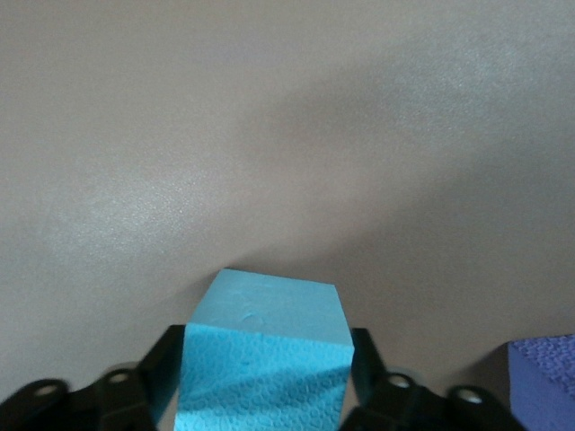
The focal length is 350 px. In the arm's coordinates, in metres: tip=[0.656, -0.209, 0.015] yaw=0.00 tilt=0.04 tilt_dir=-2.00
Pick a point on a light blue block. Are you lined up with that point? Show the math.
Light blue block: at (268, 346)
Spot straight below the gripper: (268, 350)
Error right in the image ≈ 0.004 m
Error up in the image ≈ 0.023 m
Image right, in the arm's axes = (cos(yaw), sin(yaw)) = (cos(0.00), sin(0.00)) = (1.000, 0.000)
Image up, in the arm's axes = (-sin(yaw), cos(yaw)) = (0.000, 1.000)
Move = error right * image right + error up * image up = 0.004 * (1.000, 0.000) + 0.023 * (0.000, 1.000) = (0.004, 0.023) m
Goal = tip + move = (0.656, -0.209) + (0.004, 0.023) = (0.660, -0.186) m
Distance to move = sqrt(0.004^2 + 0.023^2) = 0.023 m
Lined up (within 0.02 m)? 0.023 >= 0.02, so no
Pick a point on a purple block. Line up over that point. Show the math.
Purple block: at (542, 363)
Spot straight below the gripper: (268, 350)
Error right in the image ≈ 0.131 m
Error up in the image ≈ -0.010 m
Image right, in the arm's axes = (cos(yaw), sin(yaw)) = (cos(0.00), sin(0.00)) = (1.000, 0.000)
Image up, in the arm's axes = (-sin(yaw), cos(yaw)) = (0.000, 1.000)
Move = error right * image right + error up * image up = 0.131 * (1.000, 0.000) + (-0.010) * (0.000, 1.000) = (0.131, -0.010) m
Goal = tip + move = (0.656, -0.209) + (0.131, -0.010) = (0.787, -0.219) m
Distance to move = sqrt(0.131^2 + (-0.010)^2) = 0.131 m
Lined up to begin with (within 0.02 m)? 0.131 >= 0.02, so no
